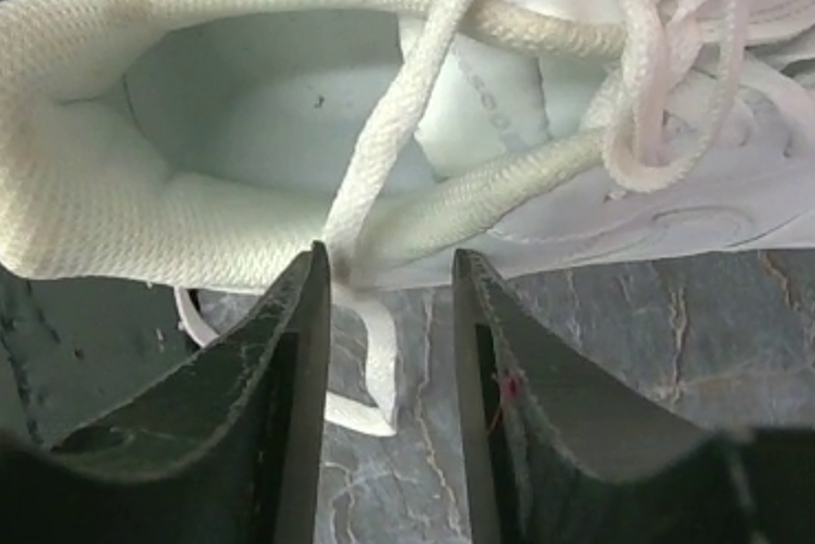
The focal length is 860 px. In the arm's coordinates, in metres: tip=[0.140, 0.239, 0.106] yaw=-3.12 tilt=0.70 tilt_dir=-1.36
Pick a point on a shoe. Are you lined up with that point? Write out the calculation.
Shoe: at (785, 29)
Going straight down, the gripper lands at: (392, 269)
Offset right in the picture ≈ 0.060 m
Offset up in the picture ≈ 0.042 m
Picture right, in the arm's axes = (cos(yaw), sin(yaw)) = (cos(-3.12), sin(-3.12)) = (-1.000, -0.022)
Picture up, in the arm's axes = (-sin(yaw), cos(yaw)) = (0.022, -1.000)
Move = offset right · picture right + offset up · picture up = 0.060 · (-1.000, -0.022) + 0.042 · (0.022, -1.000) = (-0.059, -0.043) m
New position = tip + move = (0.140, 0.239) + (-0.059, -0.043) = (0.081, 0.196) m
Distance to move = √((-0.059)² + (-0.043)²) = 0.073 m
Lined up (within 0.02 m)? 0.073 ≥ 0.02, so no
